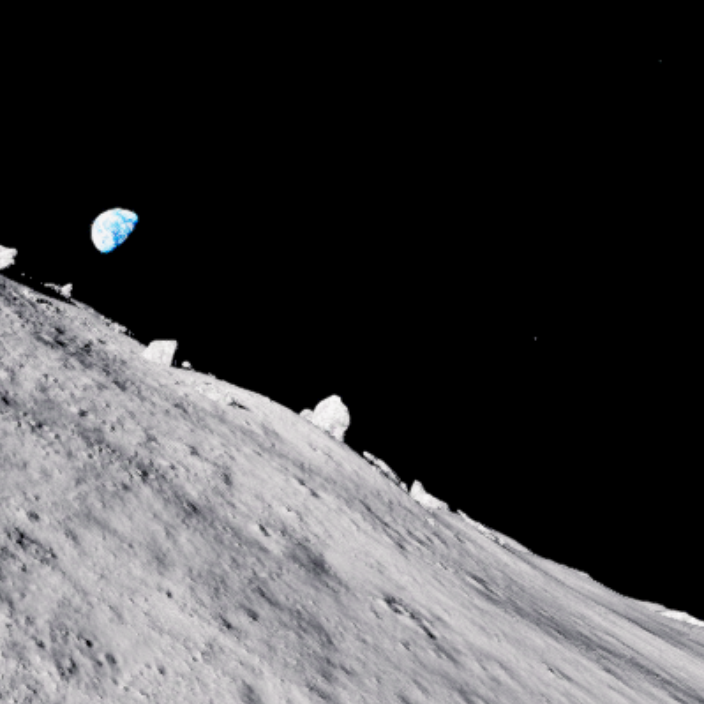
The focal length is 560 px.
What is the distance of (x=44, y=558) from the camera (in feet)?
32.4

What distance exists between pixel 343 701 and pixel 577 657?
14.6 m

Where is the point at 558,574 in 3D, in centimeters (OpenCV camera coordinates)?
(1925, 2123, 5237)

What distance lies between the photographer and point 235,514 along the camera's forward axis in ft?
57.8

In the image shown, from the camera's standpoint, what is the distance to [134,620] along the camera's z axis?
9.32 metres

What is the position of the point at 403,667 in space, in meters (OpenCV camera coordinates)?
(1.16, 7.32, 12.44)

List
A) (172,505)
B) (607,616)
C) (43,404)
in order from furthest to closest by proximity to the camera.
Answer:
(607,616) → (43,404) → (172,505)

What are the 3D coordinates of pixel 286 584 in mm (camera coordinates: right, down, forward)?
(-1702, 6080, 13987)

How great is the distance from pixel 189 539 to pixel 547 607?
21800 millimetres

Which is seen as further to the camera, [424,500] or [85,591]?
[424,500]

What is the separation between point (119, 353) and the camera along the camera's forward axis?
4295 centimetres

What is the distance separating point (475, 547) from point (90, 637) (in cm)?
3248

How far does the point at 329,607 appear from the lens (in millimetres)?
13818

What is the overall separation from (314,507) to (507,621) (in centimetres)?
877

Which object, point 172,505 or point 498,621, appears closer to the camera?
point 172,505

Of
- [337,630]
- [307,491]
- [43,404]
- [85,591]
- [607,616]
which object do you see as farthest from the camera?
[607,616]

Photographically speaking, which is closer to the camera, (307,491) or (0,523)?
(0,523)

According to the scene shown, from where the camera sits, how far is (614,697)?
17.7 meters

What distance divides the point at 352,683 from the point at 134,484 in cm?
864

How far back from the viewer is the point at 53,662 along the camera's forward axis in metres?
7.37

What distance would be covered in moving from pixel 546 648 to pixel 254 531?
11.5 meters

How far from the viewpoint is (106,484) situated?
585 inches

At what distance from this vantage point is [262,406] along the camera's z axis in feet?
136
